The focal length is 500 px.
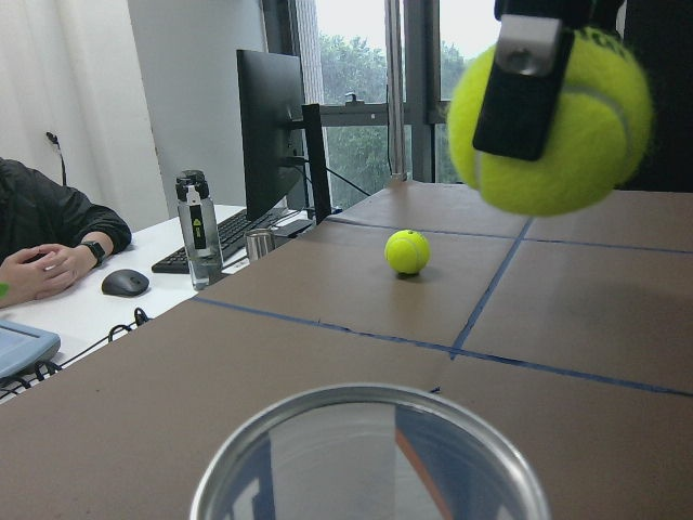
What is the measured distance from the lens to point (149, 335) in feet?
2.123

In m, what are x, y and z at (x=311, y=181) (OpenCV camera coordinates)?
(-0.087, -0.199, 1.233)

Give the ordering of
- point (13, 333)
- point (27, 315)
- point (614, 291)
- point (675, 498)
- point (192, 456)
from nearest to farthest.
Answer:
point (675, 498), point (192, 456), point (614, 291), point (13, 333), point (27, 315)

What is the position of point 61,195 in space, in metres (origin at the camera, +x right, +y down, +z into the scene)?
(-0.767, -0.181, 1.349)

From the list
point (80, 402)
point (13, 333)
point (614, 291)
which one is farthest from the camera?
point (13, 333)

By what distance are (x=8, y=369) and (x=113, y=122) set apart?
1.853m

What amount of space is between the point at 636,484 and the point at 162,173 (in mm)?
2260

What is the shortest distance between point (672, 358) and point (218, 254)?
2.593 ft

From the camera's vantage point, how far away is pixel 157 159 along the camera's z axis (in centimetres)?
226.1

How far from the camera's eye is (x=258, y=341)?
611 mm

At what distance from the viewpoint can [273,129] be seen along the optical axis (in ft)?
3.528

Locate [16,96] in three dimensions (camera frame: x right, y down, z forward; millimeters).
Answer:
(-1582, -796, 2401)

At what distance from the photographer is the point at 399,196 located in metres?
1.253

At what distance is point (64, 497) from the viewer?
396 millimetres

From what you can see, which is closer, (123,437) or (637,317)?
(123,437)

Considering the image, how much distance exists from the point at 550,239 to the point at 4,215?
1.258 meters

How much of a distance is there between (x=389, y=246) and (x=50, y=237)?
3.326ft

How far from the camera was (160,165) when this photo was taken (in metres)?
2.279

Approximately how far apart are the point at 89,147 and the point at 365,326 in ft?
7.525

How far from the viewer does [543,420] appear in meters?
0.440

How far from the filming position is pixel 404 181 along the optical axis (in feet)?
4.564

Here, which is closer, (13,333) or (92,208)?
(13,333)

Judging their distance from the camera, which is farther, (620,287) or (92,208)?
(92,208)
